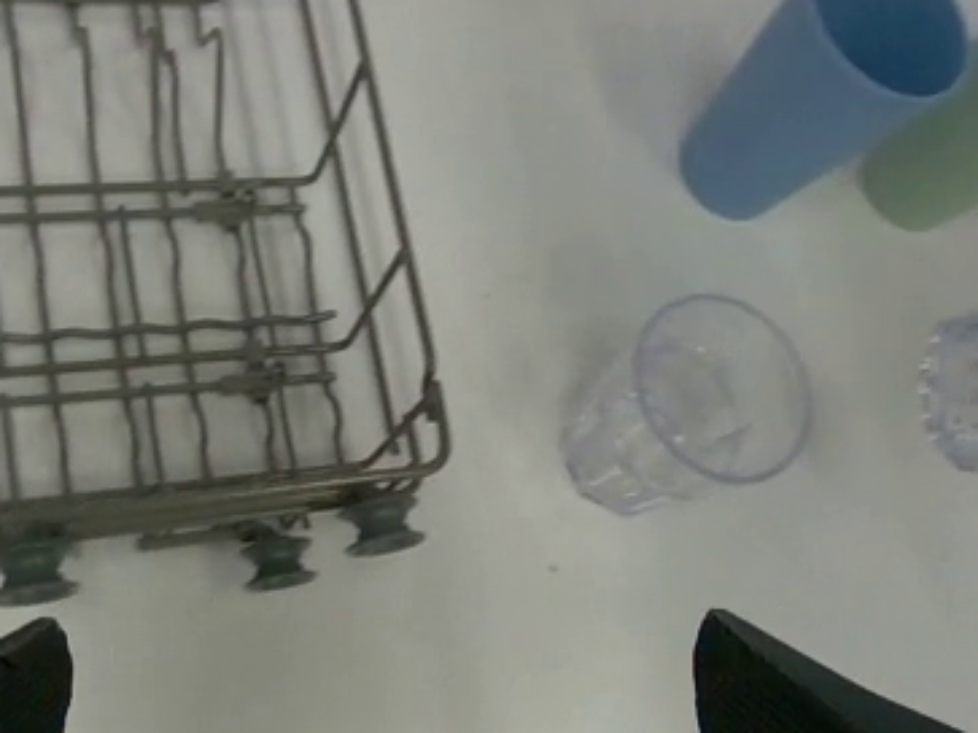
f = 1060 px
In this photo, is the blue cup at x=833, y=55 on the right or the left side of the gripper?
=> right
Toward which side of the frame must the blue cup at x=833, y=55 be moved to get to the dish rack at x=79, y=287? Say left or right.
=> left
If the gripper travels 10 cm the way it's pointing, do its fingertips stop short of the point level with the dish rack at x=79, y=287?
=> yes
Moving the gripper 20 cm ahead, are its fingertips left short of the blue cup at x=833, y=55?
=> yes
